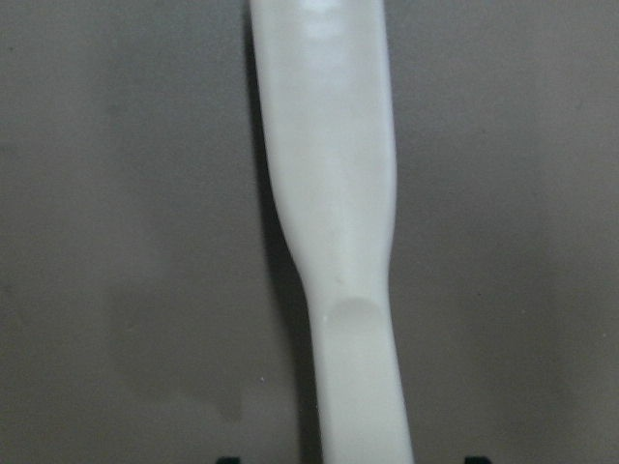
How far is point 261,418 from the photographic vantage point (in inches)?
7.47

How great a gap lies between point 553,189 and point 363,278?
102mm

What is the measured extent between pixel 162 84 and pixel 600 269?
0.204m

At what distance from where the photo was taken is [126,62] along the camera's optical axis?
0.187 metres

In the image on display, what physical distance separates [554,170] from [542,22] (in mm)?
64

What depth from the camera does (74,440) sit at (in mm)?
187

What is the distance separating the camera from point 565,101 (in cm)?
19.2

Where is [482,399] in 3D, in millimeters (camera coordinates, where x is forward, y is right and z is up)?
(193, 74, -73)

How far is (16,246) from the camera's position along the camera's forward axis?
7.33 inches

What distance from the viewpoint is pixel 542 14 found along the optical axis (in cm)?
19.2

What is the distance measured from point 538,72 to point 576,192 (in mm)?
55

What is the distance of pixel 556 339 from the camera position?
0.635ft

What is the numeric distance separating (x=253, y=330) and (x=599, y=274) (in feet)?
0.496

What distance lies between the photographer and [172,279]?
0.618 ft

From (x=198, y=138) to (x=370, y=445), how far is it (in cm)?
13.4

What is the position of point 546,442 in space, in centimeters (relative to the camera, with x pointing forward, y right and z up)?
(19.3, 10.2, -9.2)

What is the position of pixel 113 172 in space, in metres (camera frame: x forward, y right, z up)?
(0.187, -0.082, 0.024)

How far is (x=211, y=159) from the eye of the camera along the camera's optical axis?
188mm
